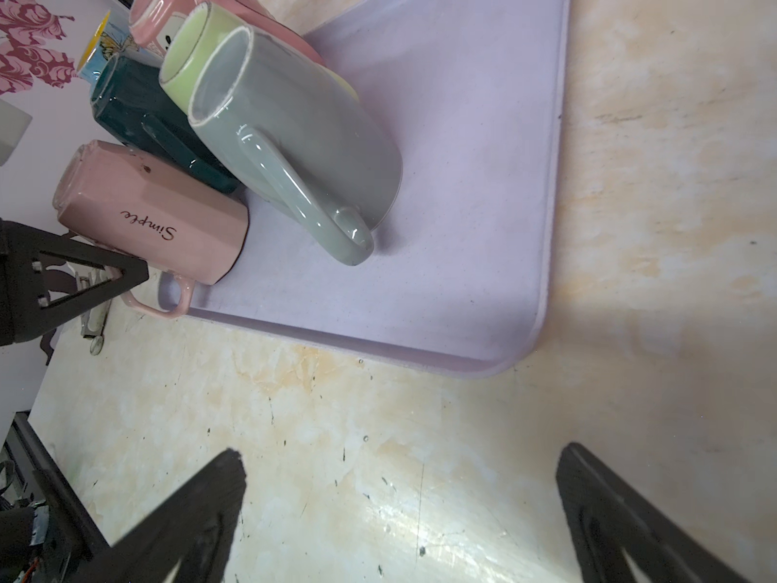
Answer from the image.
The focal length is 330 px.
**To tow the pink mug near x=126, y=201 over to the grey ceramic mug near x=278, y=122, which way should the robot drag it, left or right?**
right

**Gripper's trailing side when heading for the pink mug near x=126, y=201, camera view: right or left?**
right

